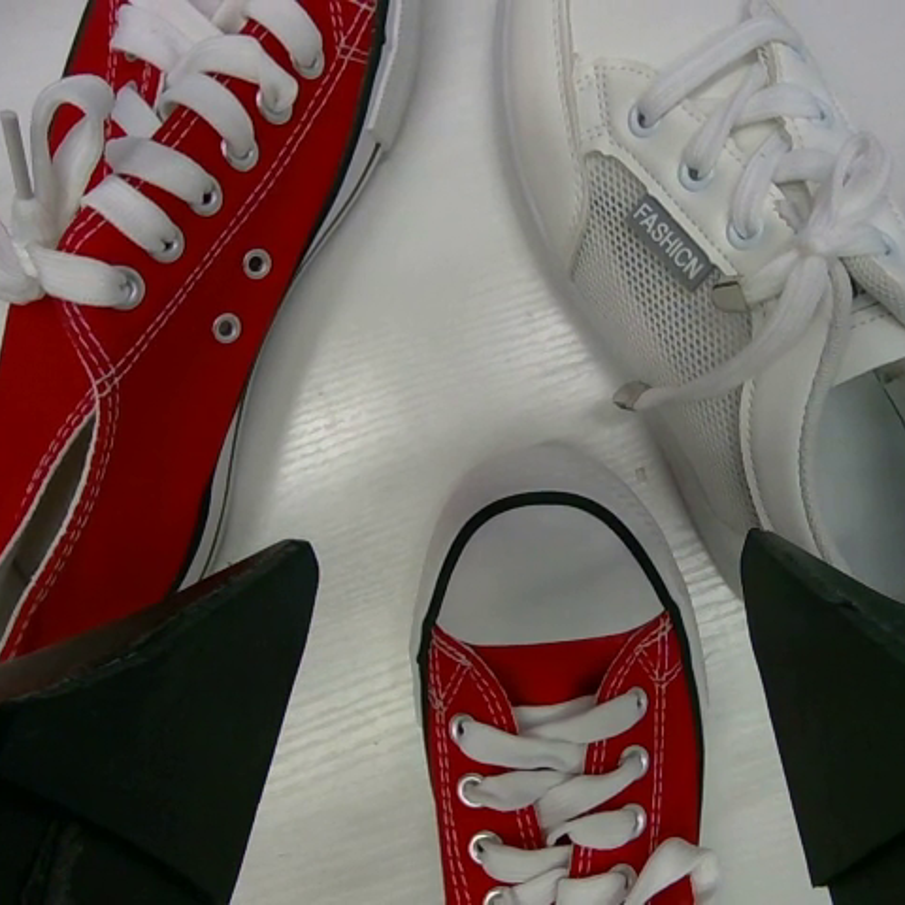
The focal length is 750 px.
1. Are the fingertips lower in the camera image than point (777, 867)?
No.
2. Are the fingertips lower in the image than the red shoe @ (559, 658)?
No.
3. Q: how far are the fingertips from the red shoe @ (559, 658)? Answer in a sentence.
From the fingertips, the distance to the red shoe @ (559, 658) comes to 68 millimetres.
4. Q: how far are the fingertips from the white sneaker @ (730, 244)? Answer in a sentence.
From the fingertips, the distance to the white sneaker @ (730, 244) comes to 92 millimetres.
